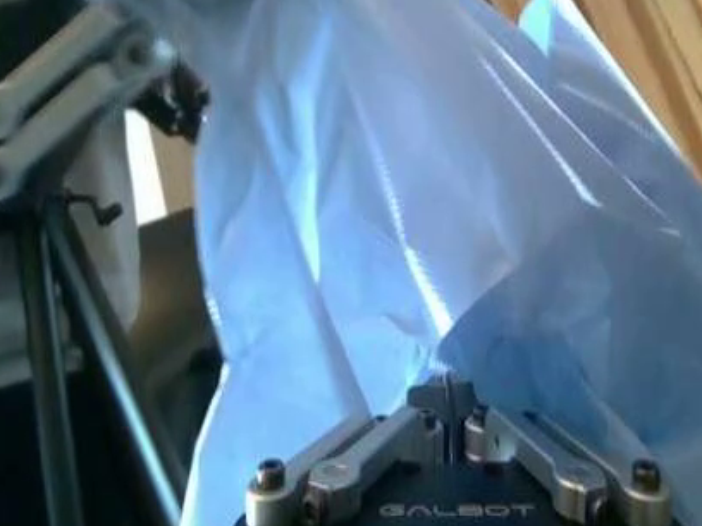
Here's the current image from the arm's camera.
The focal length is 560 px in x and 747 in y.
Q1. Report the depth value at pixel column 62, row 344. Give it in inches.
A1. 31.0 inches

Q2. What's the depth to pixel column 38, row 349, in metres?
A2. 0.719 metres

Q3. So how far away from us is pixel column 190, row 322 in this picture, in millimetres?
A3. 2431 millimetres

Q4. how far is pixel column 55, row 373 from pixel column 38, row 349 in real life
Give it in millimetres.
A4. 31 millimetres

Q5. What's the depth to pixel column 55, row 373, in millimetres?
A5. 716 millimetres

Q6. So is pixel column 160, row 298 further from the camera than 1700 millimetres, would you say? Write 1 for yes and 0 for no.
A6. 1

